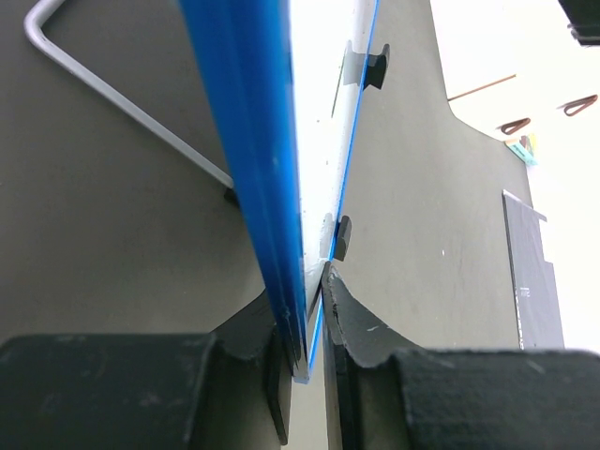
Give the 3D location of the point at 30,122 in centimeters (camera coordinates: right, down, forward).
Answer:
(-9.4, -3.5, 12.4)

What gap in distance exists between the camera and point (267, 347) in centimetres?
7.4

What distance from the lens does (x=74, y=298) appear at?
5.00 inches

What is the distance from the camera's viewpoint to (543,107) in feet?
1.540

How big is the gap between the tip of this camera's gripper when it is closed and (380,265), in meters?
0.142

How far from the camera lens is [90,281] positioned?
13.1 cm

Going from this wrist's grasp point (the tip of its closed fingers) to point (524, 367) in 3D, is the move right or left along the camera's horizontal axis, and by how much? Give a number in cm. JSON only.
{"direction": "right", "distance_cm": 1.8}

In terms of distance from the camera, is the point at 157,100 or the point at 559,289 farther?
the point at 559,289

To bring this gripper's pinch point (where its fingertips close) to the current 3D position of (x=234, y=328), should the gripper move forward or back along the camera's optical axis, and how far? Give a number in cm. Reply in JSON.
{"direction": "back", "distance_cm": 6.4}

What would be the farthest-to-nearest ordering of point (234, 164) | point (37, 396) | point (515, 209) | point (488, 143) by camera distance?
point (515, 209)
point (488, 143)
point (234, 164)
point (37, 396)

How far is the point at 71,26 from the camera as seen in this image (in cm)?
13.8

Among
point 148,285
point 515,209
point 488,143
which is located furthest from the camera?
point 515,209

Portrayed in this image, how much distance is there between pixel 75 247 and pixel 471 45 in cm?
44.8

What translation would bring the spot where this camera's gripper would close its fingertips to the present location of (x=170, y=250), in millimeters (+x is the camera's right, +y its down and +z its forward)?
(-58, -8, 7)

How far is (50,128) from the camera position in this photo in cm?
12.8

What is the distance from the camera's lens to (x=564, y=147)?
768mm

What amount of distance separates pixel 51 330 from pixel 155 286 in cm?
3.8

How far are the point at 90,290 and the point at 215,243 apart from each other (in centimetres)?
5.7

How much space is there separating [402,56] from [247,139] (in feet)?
1.198

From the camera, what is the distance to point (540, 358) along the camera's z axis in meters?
0.032

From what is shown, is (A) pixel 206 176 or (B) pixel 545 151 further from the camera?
(B) pixel 545 151

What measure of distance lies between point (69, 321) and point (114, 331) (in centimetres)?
1.6

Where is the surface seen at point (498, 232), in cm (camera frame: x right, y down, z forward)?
(28.3, 0.9, 53.2)

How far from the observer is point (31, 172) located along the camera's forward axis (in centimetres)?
12.3

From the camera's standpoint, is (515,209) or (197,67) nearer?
(197,67)

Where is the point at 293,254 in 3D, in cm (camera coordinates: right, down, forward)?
(-0.2, 0.5, 6.9)

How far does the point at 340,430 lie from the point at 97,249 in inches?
4.43
